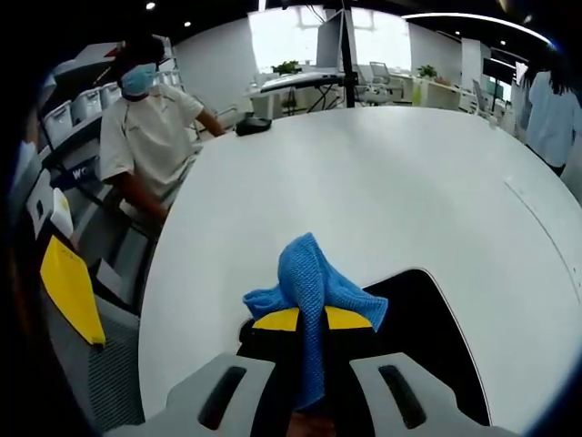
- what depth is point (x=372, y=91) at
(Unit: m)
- 2.67 m
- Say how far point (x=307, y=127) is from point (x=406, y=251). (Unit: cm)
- 37 cm
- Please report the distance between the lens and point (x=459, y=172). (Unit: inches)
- 9 in
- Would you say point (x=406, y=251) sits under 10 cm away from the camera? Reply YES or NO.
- NO
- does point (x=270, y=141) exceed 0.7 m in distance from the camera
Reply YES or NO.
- NO
